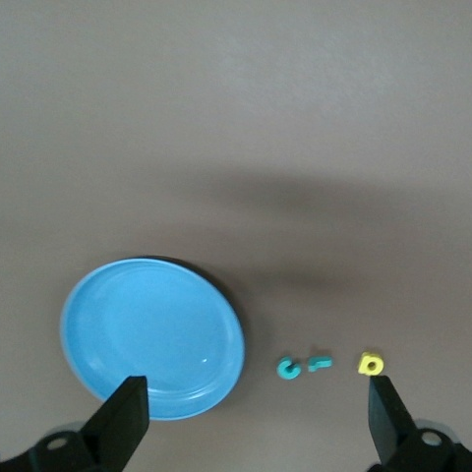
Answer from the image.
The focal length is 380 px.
Query: I want to know how far the blue plate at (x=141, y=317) is from the camera.
Result: 42.4 cm
Query: From the jaws, how far left or right is the blue plate?
Result: 14.9 cm left
